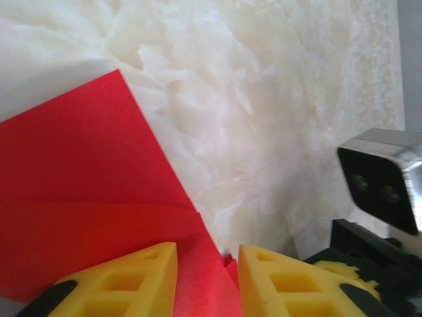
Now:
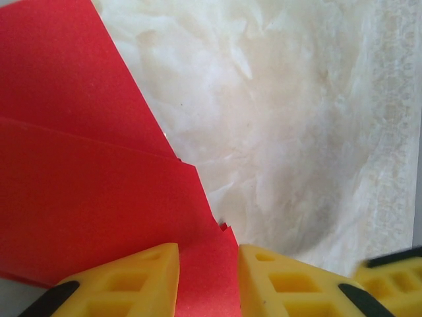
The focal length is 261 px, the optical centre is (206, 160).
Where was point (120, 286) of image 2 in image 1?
on the gripper
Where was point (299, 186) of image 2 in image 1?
[298, 206]
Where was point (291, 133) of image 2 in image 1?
[288, 159]
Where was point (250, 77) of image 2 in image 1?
[251, 113]
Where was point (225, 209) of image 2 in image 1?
[236, 223]
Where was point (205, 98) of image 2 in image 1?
[217, 130]
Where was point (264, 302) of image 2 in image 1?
on the gripper
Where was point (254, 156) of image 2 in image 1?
[258, 179]
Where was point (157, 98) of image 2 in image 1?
[181, 131]
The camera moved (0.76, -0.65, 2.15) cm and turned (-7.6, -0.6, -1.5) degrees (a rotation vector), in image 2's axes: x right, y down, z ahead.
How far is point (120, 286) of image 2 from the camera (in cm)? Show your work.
In image 1: it moves with the camera, so can't triangulate
Estimated depth ≈ 7.1 cm
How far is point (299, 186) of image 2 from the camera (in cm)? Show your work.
In image 1: (298, 206)
Lens distortion: small
Corrected for the turn = (298, 206) rotated by (7.6, 0.6, 1.5) degrees = (299, 173)
Shift in y = 173 - 186 = -13 px
Pixels from centre = 173 - 160 = 13 px
Depth = (focal length × move down - pixels from centre × move ahead) / shift = (261 × (-0.65) - 13 × 2.15) / (-13) = (-169.65 - 27.95) / (-13) = -197.6 / (-13) = 15.2 cm
